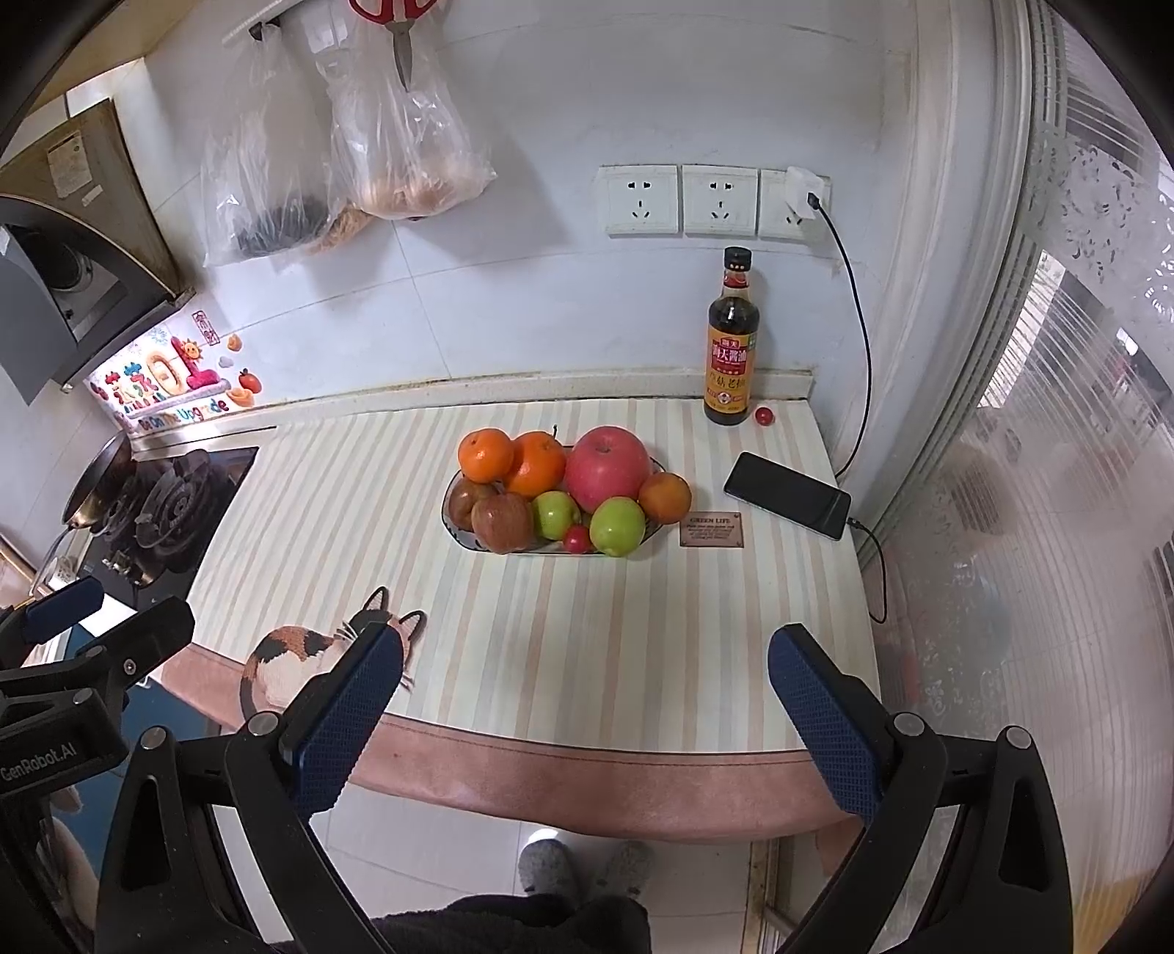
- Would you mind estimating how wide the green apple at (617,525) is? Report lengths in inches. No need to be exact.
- That'd be about 2in.
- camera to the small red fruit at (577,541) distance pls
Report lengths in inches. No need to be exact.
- It's roughly 18in from the lens.
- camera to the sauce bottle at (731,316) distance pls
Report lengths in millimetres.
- 479mm, roughly.
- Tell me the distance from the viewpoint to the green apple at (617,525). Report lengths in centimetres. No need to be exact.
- That's 44cm.
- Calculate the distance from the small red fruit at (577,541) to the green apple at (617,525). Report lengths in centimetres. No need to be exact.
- Straight line: 5cm.
